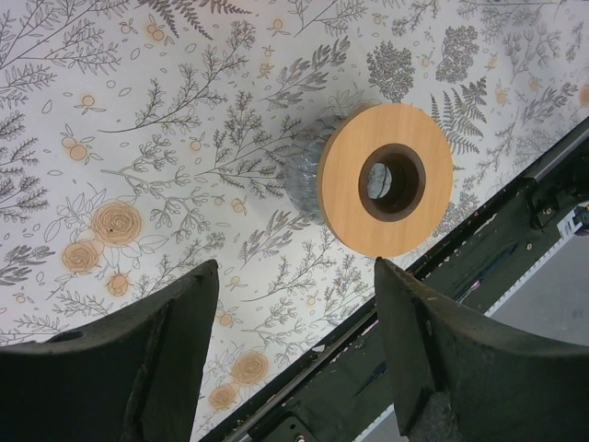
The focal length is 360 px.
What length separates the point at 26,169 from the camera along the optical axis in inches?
11.11

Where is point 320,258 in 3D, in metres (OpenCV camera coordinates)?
(0.022, 0.039, 0.393)

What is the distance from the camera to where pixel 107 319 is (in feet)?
0.29

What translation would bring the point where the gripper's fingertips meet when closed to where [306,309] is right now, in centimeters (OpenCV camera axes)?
(0.9, 7.7, 24.9)

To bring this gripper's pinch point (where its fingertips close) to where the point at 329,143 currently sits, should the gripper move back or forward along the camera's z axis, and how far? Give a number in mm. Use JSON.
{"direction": "forward", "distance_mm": 112}

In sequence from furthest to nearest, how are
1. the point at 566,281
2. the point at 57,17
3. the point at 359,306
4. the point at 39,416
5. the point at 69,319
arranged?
the point at 566,281 → the point at 359,306 → the point at 69,319 → the point at 57,17 → the point at 39,416

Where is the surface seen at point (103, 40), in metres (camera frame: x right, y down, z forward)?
(-0.157, -0.145, 0.284)

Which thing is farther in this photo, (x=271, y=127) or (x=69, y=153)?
(x=271, y=127)

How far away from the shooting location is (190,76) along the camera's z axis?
31.2cm

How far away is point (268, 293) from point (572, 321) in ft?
1.72

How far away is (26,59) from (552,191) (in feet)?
1.98

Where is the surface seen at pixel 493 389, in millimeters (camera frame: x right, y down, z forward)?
(32, 28, 59)

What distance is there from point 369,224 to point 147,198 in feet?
0.64

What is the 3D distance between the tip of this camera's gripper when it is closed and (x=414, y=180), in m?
0.18

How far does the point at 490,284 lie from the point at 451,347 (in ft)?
1.57

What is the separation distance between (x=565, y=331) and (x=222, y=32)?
2.161 feet

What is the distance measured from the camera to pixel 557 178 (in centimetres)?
49.2

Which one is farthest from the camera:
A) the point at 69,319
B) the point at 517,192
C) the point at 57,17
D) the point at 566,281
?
the point at 566,281

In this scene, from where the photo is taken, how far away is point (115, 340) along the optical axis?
0.230 feet

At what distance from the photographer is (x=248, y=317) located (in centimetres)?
37.4

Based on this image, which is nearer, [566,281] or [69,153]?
[69,153]

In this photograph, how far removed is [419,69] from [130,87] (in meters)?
0.29

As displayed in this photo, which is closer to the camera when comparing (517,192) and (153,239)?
(153,239)

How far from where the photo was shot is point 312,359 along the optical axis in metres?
0.42

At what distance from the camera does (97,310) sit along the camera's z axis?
1.051 ft

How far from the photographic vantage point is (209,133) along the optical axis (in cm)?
32.7

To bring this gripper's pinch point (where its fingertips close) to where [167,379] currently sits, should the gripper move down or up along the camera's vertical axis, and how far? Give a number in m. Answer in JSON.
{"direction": "down", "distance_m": 0.021}
